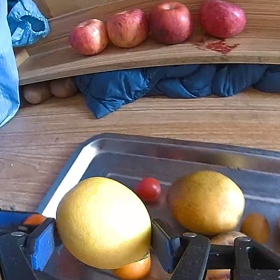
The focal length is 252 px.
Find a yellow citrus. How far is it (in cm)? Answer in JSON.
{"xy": [103, 222], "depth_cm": 12.0}
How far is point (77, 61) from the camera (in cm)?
39.6
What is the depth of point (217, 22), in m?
0.278
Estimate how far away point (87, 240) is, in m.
0.120
